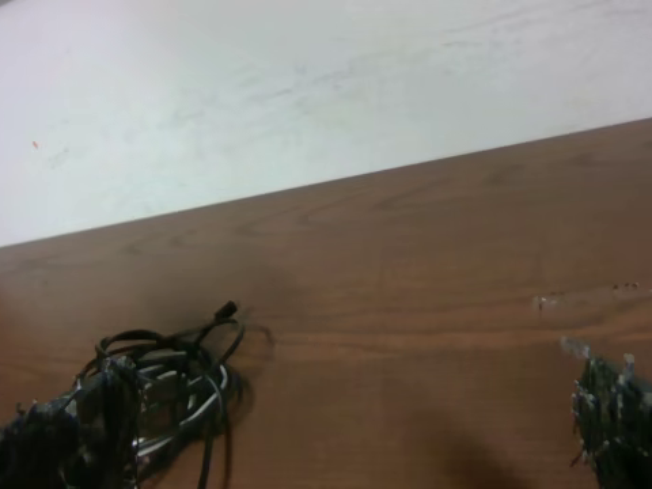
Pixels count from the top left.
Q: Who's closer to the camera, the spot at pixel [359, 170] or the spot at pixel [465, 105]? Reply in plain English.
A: The spot at pixel [465, 105] is nearer.
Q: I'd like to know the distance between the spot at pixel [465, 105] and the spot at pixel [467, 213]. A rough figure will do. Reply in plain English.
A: Approximately 16 centimeters.
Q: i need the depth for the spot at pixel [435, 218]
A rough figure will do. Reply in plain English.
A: About 46 centimeters from the camera.
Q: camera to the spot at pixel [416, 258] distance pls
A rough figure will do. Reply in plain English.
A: It's about 41 centimeters away.
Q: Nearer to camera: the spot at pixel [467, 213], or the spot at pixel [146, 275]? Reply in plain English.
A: Should be the spot at pixel [467, 213].
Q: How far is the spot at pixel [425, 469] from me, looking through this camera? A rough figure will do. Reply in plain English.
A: About 24 centimeters from the camera.
